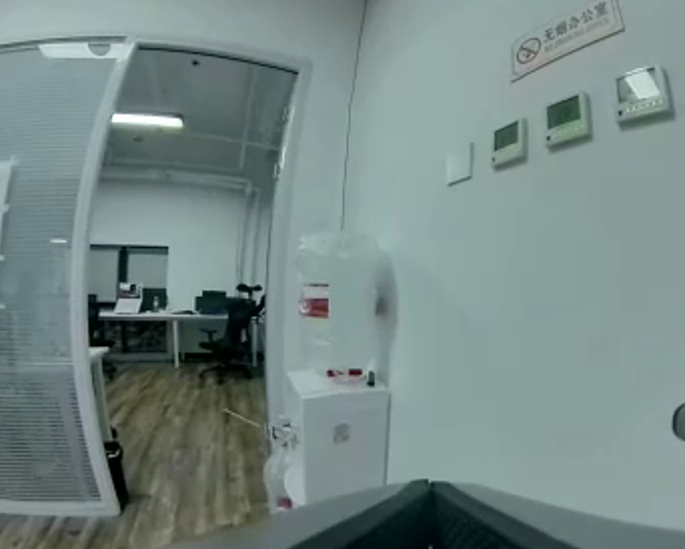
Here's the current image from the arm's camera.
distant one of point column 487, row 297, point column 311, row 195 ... point column 311, row 195
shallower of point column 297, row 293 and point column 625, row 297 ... point column 625, row 297
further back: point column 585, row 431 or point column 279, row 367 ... point column 279, row 367
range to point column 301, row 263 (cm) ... 93.4
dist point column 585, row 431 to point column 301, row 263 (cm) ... 82.6
